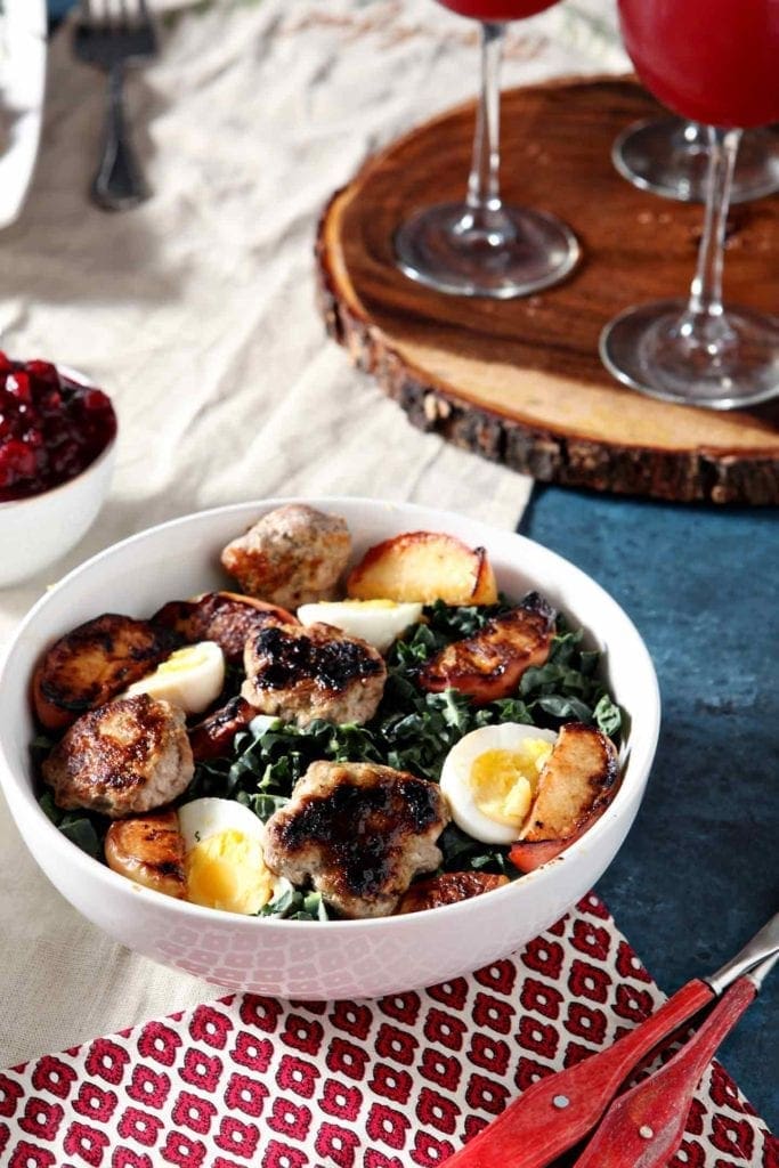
Query: How wide does the browned meatball @ (x=356, y=834) measure? Use centimeters. Round it. Number only.
Result: 6
Query: Let me know the length of the wine glass stem @ (x=486, y=140). Use centimeters. Round it. Number only.
Result: 10
Query: Jaw opening for the wine glass stem @ (x=486, y=140)? Use centimeters. Round it. Number only.
Result: 1
Query: How far is the browned meatball @ (x=356, y=834) from me, looking through this camera? Use centimeters. Round it. Number only.
Result: 77
Query: Length of the wine glass base @ (x=486, y=252)? Use centimeters. Round it. Number only.
Result: 9
